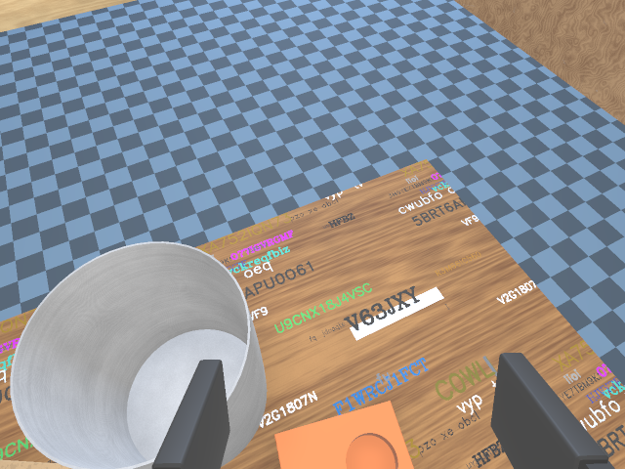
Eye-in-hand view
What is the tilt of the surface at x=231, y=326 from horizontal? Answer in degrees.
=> 87 degrees.
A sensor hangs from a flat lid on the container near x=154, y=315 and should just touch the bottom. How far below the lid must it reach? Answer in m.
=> 0.123 m.
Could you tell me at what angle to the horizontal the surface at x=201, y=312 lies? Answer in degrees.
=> 87 degrees.
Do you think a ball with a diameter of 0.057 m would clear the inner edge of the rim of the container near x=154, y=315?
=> Yes.
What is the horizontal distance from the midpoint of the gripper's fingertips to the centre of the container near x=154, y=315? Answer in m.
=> 0.106 m.
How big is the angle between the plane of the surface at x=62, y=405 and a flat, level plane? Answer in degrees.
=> 89 degrees.
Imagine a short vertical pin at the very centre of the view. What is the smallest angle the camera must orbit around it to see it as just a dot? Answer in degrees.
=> 33 degrees.
